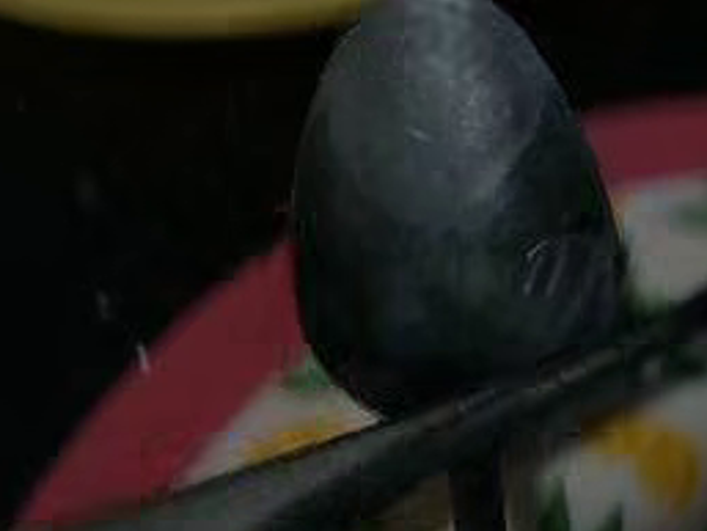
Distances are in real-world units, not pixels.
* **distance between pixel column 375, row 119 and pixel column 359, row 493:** 4 cm
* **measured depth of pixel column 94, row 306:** 20 cm
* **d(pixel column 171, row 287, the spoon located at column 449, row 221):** 9 cm
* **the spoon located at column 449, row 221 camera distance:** 12 cm
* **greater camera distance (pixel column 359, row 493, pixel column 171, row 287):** pixel column 171, row 287
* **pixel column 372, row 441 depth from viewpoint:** 12 cm
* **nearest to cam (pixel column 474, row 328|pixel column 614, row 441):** pixel column 474, row 328
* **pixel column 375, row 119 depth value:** 13 cm
